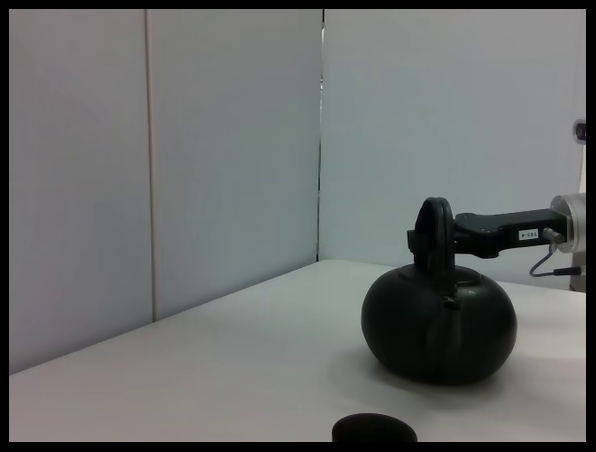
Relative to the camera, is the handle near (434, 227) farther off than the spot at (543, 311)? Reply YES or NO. NO
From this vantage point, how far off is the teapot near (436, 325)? 43.2 centimetres
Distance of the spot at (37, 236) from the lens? 49.7 centimetres
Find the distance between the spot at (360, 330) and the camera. 59.9 centimetres
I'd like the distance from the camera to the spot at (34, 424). 40.0 centimetres
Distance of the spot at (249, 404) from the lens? 43.1 centimetres
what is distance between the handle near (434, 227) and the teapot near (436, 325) 8.1 centimetres
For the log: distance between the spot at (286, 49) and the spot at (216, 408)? 57.3 centimetres
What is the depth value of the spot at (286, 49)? 82.4 centimetres
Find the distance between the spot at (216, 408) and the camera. 42.4 centimetres
